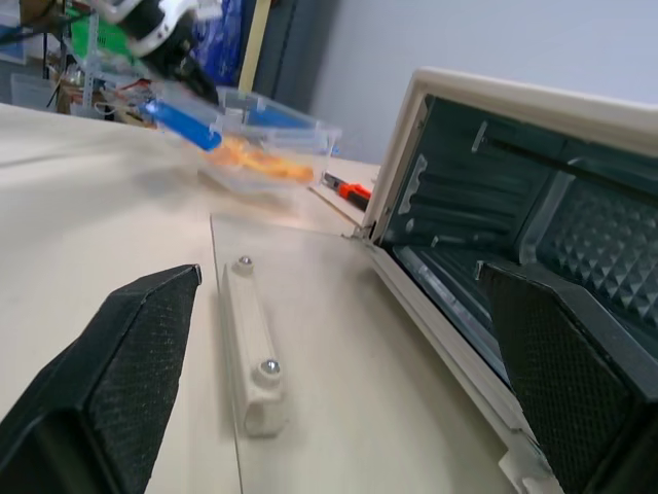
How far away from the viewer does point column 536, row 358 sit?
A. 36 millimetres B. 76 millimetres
B
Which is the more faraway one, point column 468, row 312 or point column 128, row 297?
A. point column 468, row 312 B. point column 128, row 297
A
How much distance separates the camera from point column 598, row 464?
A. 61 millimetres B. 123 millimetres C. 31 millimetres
A
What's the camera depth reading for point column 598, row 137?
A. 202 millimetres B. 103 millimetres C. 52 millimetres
A
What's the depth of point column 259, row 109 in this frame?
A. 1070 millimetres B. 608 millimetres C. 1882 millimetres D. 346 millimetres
B
